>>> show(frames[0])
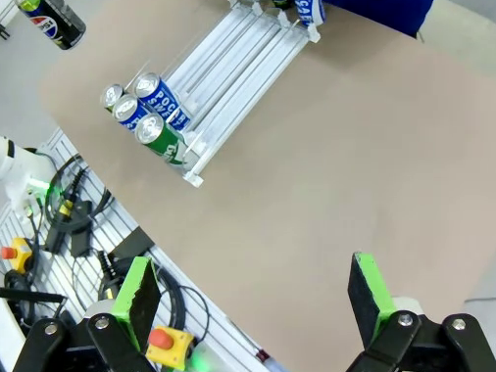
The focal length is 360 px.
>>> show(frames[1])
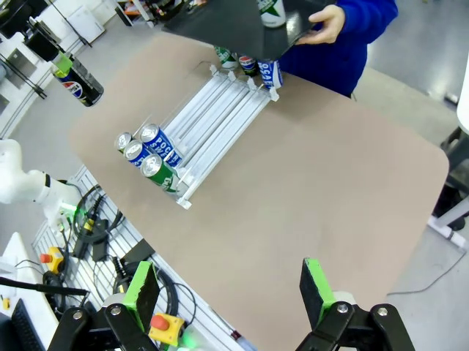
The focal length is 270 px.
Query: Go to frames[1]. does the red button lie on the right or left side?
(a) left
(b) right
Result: (a) left
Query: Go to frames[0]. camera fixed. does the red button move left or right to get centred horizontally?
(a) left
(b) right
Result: (b) right
